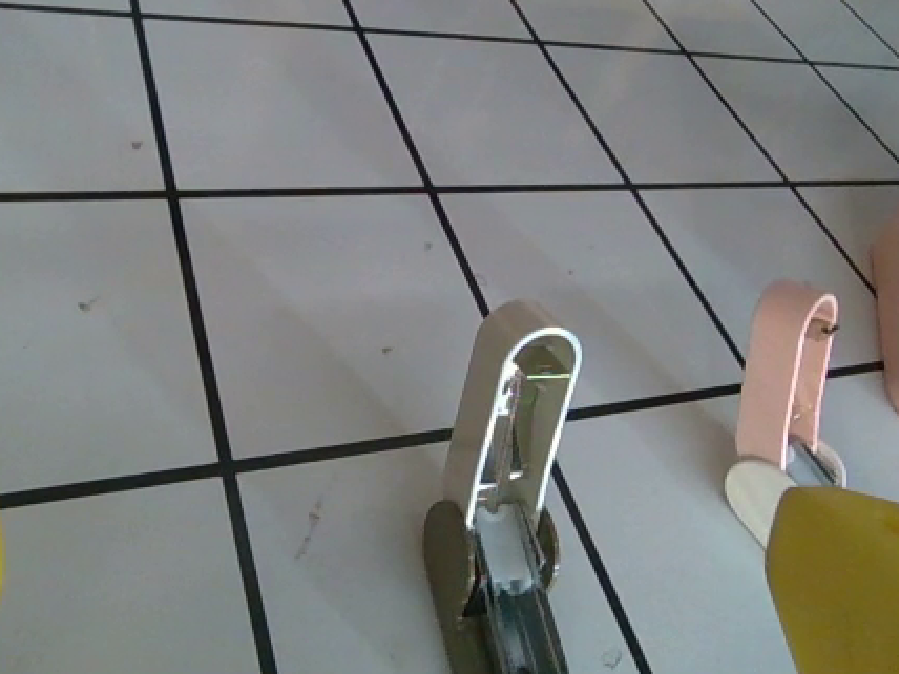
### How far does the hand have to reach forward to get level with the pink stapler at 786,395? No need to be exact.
13 centimetres

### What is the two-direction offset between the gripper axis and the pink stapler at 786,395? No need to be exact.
12 centimetres to the right, then 8 centimetres down

